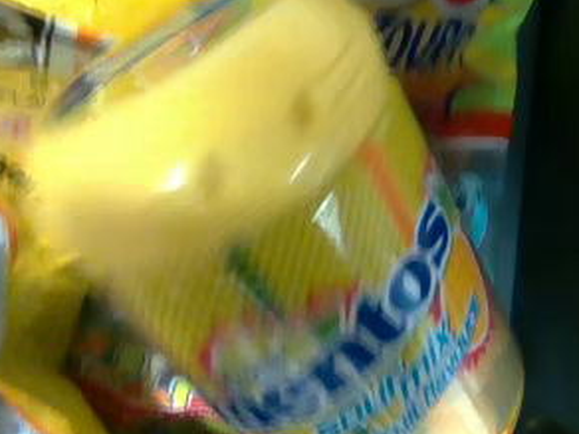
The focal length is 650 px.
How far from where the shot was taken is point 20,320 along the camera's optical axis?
0.477 ft

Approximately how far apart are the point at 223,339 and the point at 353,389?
0.84 inches

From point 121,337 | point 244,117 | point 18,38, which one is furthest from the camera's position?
point 121,337

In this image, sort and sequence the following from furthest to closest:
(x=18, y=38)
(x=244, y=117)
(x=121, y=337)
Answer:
(x=121, y=337), (x=18, y=38), (x=244, y=117)

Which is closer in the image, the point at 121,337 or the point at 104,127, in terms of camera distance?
the point at 104,127

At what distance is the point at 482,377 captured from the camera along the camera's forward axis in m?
0.105

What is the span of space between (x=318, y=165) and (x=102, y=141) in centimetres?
2.9

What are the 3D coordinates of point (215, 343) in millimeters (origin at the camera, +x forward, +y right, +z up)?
(95, -11, -19)

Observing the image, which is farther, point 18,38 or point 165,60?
point 18,38

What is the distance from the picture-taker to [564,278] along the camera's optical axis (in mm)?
148

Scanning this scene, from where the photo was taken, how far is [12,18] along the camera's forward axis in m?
0.134

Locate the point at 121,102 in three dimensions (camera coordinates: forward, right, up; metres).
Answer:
(0.090, -0.023, 0.016)

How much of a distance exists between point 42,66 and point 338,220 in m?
0.071

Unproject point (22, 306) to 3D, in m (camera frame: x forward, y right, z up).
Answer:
(0.144, -0.057, -0.019)

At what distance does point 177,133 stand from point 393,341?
4.4 centimetres

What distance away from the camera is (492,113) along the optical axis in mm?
165

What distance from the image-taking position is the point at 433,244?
0.321ft

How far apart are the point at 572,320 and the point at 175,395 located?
3.70 inches

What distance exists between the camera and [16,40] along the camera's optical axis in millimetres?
129

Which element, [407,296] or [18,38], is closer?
[407,296]

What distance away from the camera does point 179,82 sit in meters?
0.087

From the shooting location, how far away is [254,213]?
0.284 feet
